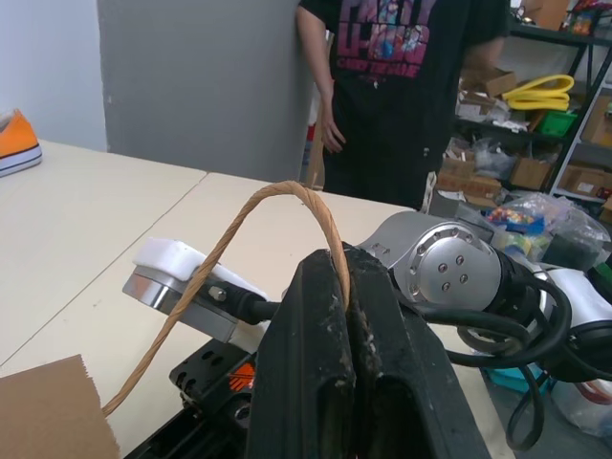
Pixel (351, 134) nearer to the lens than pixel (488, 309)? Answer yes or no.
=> No.
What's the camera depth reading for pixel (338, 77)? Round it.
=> Roughly 93 cm.
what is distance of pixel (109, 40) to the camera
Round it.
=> It's roughly 82 cm from the lens.
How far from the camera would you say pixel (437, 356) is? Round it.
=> I'd estimate 6 cm.
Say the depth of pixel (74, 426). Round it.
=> Around 12 cm.
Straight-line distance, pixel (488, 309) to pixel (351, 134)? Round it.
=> The distance is about 78 cm.
